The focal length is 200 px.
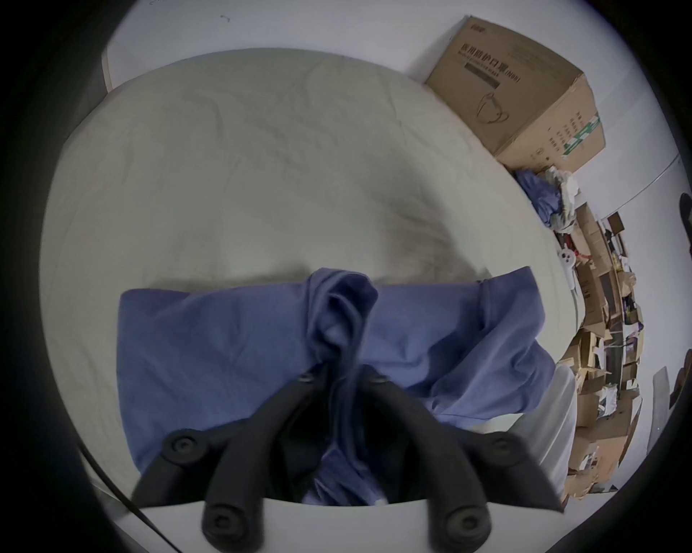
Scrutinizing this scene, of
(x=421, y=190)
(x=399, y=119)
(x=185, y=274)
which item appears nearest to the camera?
(x=185, y=274)

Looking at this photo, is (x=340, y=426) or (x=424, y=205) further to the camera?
(x=424, y=205)

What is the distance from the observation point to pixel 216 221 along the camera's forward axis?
6.05 inches

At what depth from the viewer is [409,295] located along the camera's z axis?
0.470 ft

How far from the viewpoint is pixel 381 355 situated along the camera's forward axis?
0.13 meters

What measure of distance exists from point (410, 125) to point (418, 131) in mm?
22

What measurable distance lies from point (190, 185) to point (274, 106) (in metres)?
0.20

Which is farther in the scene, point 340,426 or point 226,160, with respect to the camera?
point 226,160

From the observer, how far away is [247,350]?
10.8 cm

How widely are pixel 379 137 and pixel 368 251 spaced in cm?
21.0

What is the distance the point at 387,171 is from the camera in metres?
0.24

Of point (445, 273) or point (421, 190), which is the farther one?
point (421, 190)

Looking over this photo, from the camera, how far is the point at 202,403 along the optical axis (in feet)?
0.31

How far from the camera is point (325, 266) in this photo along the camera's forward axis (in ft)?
0.56

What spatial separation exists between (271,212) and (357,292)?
0.371ft

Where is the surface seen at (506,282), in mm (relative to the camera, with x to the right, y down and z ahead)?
(144, 4, 148)

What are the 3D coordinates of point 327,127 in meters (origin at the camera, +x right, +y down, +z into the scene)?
(-0.028, -0.213, 0.240)

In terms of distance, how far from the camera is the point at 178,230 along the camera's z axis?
0.14 metres

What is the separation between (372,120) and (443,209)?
202 mm

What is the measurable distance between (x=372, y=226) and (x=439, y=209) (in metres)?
0.12

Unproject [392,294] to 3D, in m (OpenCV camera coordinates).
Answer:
(0.032, 0.012, 0.140)

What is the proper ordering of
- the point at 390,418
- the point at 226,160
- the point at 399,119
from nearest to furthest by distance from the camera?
1. the point at 390,418
2. the point at 226,160
3. the point at 399,119

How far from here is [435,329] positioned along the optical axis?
0.14 metres
